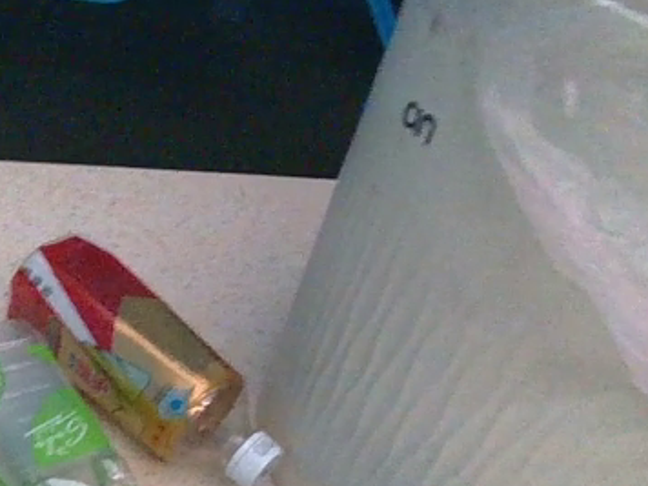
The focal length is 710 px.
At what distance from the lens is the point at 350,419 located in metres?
0.35

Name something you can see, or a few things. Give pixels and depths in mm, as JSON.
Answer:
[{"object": "green-label bottle", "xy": [37, 454], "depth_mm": 298}, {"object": "red-and-gold bottle", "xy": [121, 350], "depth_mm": 371}]

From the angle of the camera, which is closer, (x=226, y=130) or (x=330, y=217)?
(x=330, y=217)

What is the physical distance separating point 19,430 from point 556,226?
24.1 centimetres

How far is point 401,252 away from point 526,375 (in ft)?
0.23

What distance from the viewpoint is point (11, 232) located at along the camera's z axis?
502mm

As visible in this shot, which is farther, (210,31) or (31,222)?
(210,31)

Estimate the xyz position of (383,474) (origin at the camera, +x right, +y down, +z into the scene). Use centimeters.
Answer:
(2.9, 11.3, 34.2)

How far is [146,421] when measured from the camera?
14.36 inches

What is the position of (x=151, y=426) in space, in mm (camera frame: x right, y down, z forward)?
(-91, 98, 363)

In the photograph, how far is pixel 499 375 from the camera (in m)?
0.29

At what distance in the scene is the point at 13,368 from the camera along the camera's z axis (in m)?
0.33

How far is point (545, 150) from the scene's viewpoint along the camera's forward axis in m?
0.24

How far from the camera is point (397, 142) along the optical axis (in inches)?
12.01

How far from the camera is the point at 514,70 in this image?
25.0 centimetres

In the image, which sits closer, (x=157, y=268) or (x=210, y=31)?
(x=157, y=268)

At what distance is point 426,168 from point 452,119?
0.88 inches

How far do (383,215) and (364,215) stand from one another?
15mm
